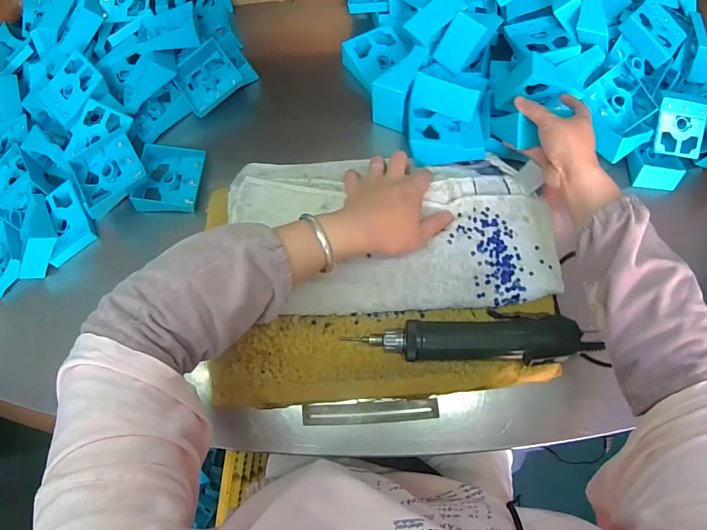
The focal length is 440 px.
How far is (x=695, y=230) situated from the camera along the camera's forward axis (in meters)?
0.489

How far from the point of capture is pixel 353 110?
631 millimetres

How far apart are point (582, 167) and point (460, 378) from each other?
24.3cm

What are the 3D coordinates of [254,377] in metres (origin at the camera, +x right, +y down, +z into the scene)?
(-0.104, 0.118, 0.437)

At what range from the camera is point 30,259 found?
0.461 metres

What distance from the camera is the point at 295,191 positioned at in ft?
1.559

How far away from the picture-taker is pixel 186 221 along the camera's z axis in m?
0.524

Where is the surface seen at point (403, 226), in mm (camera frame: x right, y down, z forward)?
(48, -37, 415)

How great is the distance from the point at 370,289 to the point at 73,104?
472 millimetres

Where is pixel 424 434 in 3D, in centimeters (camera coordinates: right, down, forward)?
(7.2, 18.2, 43.6)

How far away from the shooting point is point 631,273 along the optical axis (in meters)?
0.298

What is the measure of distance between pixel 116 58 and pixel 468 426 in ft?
2.252

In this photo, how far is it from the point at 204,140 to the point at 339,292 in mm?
303

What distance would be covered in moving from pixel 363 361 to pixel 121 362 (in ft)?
0.841

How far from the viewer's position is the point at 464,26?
20.05 inches

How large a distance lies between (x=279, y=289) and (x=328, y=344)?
12.7 cm

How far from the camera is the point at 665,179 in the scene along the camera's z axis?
486mm

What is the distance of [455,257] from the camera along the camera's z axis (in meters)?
0.449
